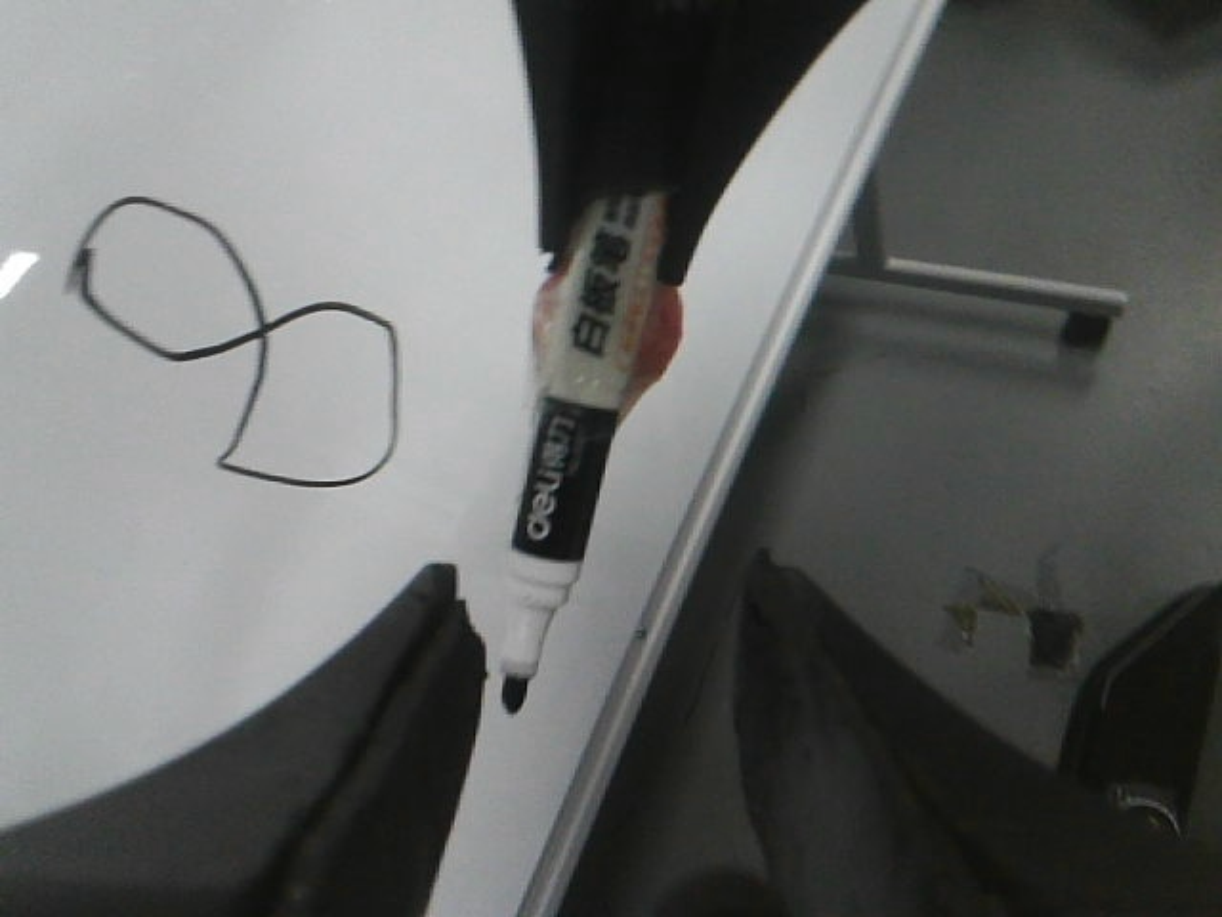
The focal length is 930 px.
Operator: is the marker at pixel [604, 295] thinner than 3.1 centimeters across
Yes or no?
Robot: yes
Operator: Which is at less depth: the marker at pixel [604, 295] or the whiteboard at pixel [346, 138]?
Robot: marker
